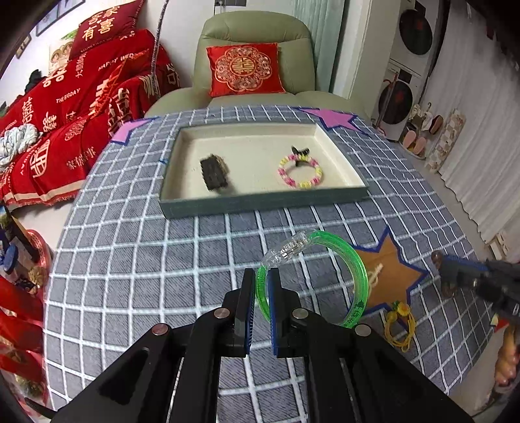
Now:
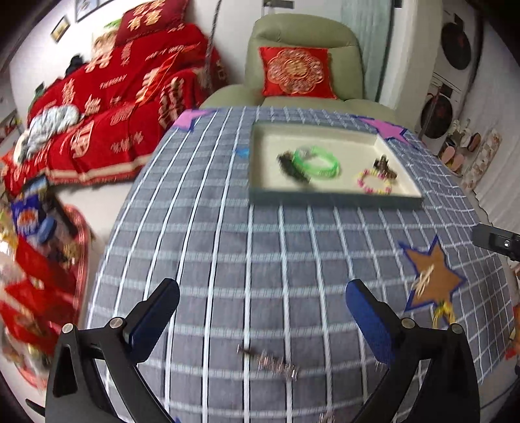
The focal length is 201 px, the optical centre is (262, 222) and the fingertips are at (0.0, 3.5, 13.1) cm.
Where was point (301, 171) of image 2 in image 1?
[222, 174]
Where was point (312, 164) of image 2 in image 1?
[237, 164]
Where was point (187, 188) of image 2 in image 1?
[114, 205]
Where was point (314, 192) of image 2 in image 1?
[231, 195]
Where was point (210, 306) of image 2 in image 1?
[131, 327]
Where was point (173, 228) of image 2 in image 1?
[100, 250]
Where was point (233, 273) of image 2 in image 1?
[149, 291]
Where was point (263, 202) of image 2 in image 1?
[179, 214]
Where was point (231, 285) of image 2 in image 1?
[147, 304]
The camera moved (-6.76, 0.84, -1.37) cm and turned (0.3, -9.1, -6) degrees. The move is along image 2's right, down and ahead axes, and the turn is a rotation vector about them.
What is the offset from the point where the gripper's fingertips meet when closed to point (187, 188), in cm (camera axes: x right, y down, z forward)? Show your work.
Match in image 1: (114, 205)
Lens distortion: too large to triangulate
Depth ≈ 29.5 cm
Right of the camera ≈ -11.7 cm
Down from the camera ≈ -5.3 cm
Offset = (right, down, depth) - fingertips = (-11.7, -5.3, 29.5) - (0.0, 3.5, 13.1) = (-11.7, -8.8, 16.4) cm
Would the fingertips close on that exact spot? no
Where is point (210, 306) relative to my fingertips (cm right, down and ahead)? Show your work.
Match in image 1: (131, 327)
Lens distortion: too large to triangulate
Depth ≈ 19.0 cm
Right of the camera ≈ -5.4 cm
Down from the camera ≈ 8.7 cm
Offset = (right, down, depth) - fingertips = (-5.4, 8.7, 19.0) - (0.0, 3.5, 13.1) = (-5.4, 5.2, 5.9) cm
Would the fingertips close on that exact spot? no
